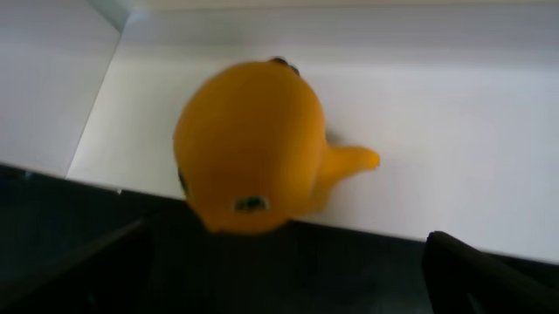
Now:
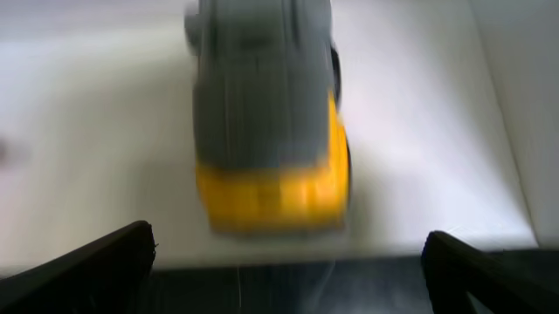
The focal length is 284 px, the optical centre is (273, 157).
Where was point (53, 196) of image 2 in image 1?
[394, 181]
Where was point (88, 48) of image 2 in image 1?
[414, 75]
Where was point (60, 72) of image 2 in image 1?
[392, 91]
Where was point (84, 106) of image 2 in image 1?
[414, 119]
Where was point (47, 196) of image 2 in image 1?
[389, 180]
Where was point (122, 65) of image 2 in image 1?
[445, 93]
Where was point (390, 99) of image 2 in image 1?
out of view
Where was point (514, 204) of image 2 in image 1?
out of view
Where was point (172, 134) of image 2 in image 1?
[494, 153]
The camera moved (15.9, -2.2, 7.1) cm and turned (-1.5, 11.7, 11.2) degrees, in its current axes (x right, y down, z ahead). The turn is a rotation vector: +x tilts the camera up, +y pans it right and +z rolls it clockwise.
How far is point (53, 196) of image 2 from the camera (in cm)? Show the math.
Same point in image 1: (394, 181)
Lens distortion: small
Without the rotation = (394, 181) rotated by (1.5, -11.7, -11.2) degrees = (332, 155)
Disparity in x = 332 - 53 = 279 px
Pixels from centre = 332 - 273 = 59 px
Depth = (focal length * move right - pixels from centre * move ahead) / disparity = (284 * 15.9 - 59 * 7.1) / 279 = (4515.6 - 418.9) / 279 = 4096.7 / 279 = 14.7 cm
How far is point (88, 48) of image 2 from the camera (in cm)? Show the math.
Same point in image 1: (414, 75)
Lens distortion: small
Without the rotation = (414, 75) rotated by (1.5, -11.7, -11.2) degrees = (331, 54)
Disparity in x = 331 - 88 = 243 px
Pixels from centre = 331 - 273 = 58 px
Depth = (focal length * move right - pixels from centre * move ahead) / disparity = (284 * 15.9 - 58 * 7.1) / 243 = (4515.6 - 411.8) / 243 = 4103.8 / 243 = 16.9 cm
